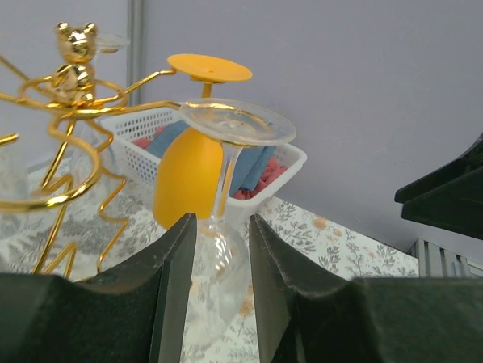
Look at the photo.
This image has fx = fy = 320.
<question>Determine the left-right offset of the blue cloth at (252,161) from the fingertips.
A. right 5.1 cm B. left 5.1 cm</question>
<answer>A</answer>
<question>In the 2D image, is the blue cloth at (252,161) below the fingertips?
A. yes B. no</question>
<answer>B</answer>
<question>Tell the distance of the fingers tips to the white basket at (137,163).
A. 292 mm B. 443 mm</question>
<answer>B</answer>
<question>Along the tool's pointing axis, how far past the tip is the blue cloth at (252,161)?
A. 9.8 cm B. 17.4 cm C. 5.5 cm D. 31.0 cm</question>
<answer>D</answer>
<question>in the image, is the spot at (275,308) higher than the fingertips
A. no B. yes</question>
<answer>A</answer>
